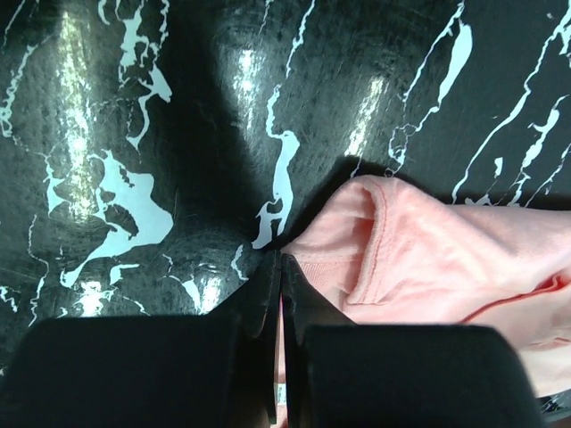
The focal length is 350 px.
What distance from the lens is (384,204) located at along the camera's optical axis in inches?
5.32

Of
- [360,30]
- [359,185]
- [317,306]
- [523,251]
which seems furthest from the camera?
[523,251]

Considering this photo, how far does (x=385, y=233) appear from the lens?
0.143 meters

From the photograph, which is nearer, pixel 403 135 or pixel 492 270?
pixel 403 135

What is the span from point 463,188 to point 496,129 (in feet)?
0.098

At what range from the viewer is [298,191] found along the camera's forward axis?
13.9cm

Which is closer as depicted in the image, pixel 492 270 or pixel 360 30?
pixel 360 30

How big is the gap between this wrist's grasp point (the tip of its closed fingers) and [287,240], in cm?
1.0

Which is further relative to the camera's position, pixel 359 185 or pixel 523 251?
pixel 523 251

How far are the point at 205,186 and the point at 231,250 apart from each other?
0.032 meters

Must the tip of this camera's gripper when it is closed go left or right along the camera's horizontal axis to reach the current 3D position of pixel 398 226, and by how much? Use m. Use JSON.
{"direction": "right", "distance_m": 0.049}

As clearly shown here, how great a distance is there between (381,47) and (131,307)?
139 mm

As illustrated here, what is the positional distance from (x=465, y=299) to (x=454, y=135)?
0.107 metres

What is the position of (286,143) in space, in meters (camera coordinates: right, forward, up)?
(0.000, 0.126, 0.027)

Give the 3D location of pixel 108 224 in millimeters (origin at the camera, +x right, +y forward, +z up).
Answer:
(-63, 122, -2)

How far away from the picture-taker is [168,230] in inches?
5.14

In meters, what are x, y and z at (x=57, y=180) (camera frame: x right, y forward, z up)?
(-0.072, 0.109, 0.012)

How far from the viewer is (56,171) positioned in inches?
4.22

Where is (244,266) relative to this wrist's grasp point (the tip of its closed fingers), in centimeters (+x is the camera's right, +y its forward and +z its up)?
(-1.6, 0.3, -0.2)

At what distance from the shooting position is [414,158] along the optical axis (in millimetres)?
147

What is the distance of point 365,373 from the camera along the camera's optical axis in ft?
0.102

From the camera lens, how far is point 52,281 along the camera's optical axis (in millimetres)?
127

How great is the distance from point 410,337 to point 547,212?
0.648 ft

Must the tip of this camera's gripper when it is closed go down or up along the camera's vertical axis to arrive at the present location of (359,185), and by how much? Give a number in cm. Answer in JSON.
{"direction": "up", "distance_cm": 3.2}

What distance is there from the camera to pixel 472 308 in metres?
0.217

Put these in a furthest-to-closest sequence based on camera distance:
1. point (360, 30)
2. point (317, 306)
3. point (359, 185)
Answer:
point (359, 185) > point (360, 30) > point (317, 306)

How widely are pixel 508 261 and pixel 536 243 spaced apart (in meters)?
0.018
